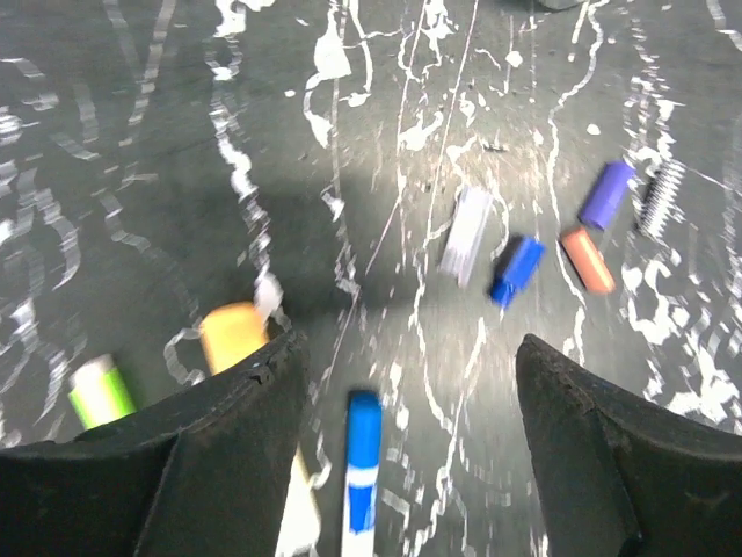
the blue cap at 364,418 L/R of the jaws:
Left.
the blue cap at 364,418 along-axis offset from the jaw tips:
1.5 cm.
